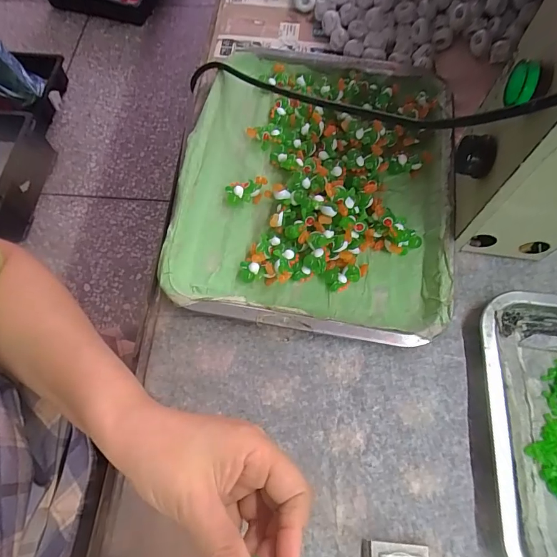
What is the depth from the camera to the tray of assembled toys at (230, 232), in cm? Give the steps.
Edge pixels: (158, 259), (453, 258)
Actual size across the view ≈ 27.6 cm
Size in the image = √((453 - 158)² + (259 - 258)²) = 295 px
Focal length ≈ 400 px
Depth = focal length · actual size / size in the image = 400 · 27.6 / 295 = 37.4 cm
